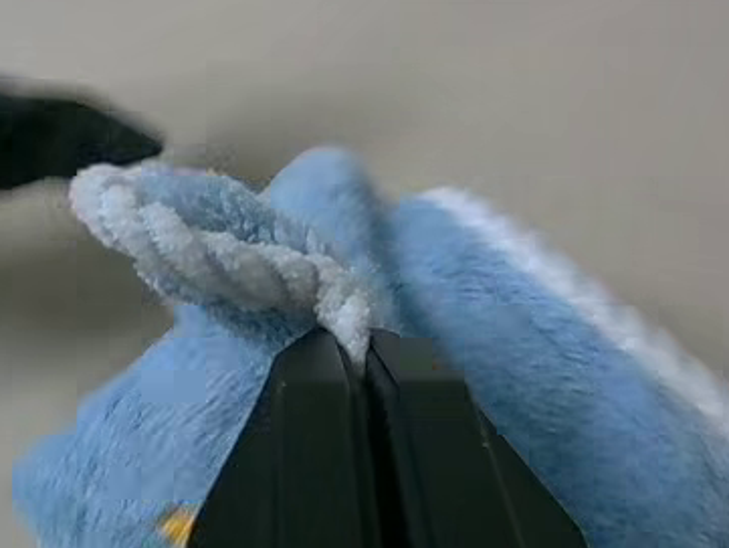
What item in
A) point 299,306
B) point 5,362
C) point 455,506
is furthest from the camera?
point 5,362

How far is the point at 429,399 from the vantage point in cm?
7.6

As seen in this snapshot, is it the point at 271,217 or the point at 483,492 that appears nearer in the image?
the point at 483,492

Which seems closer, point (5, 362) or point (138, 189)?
point (138, 189)

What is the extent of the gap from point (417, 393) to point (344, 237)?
0.053 meters

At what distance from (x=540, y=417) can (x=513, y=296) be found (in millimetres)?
23

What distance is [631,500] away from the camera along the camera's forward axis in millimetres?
100

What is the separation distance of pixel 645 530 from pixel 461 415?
0.122ft

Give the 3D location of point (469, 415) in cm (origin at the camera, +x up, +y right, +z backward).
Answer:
(-1.3, 0.9, -7.5)

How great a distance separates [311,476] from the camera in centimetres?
6.7

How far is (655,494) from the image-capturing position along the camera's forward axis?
0.328 feet

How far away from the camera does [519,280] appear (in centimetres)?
13.0

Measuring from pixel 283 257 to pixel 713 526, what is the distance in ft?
0.196

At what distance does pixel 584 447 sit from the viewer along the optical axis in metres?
0.106

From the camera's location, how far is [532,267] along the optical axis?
5.20 inches

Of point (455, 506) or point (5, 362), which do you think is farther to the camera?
point (5, 362)

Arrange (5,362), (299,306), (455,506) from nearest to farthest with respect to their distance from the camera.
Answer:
(455,506)
(299,306)
(5,362)

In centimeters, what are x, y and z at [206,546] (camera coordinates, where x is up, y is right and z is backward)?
(-2.2, -1.3, -6.4)

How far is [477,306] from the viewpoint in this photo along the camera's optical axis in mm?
126

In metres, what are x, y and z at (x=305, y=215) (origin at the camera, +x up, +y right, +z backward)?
(0.010, -0.010, -0.134)

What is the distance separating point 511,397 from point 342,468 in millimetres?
50

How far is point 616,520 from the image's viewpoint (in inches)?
3.87

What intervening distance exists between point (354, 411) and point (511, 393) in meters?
0.044
